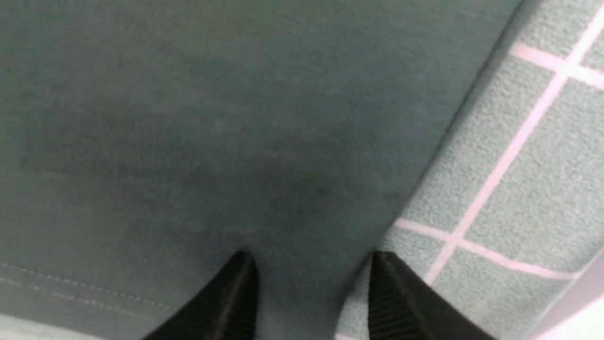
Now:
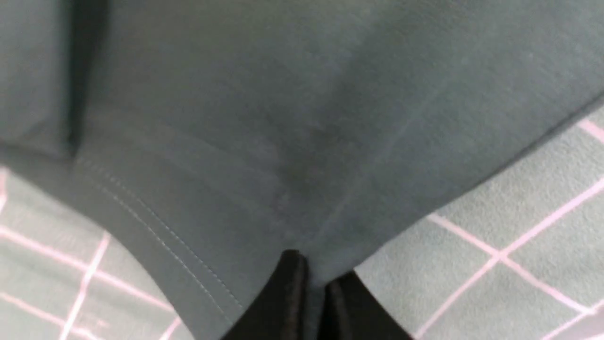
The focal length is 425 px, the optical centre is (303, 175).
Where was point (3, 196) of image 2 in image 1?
out of view
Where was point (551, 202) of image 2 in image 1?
[490, 154]
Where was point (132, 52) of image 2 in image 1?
out of view
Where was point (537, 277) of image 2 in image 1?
[509, 255]
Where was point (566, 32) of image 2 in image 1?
out of view
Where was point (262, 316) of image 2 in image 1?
on the gripper
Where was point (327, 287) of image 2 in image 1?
on the gripper
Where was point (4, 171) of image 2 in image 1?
out of view
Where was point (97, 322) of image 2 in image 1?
out of view
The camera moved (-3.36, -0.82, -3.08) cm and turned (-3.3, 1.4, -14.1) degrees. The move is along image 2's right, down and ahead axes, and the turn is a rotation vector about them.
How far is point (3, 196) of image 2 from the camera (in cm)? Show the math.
Match in image 1: out of view, so can't triangulate
Depth ≈ 15.0 cm
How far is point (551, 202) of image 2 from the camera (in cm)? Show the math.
Match in image 1: (490, 154)
Lens distortion: small
Corrected for the turn = (490, 154) rotated by (3.3, -1.4, 14.1) degrees = (481, 175)
Disparity in x = 481 - 551 = -70 px
Pixels from centre = 481 - 303 = 178 px
Depth = (focal length * move right - pixels from centre * move ahead) / disparity = (425 * (-3.36) - 178 * (-3.08)) / (-70) = (-1428 - (-548.24)) / (-70) = -879.76 / (-70) = 12.6 cm
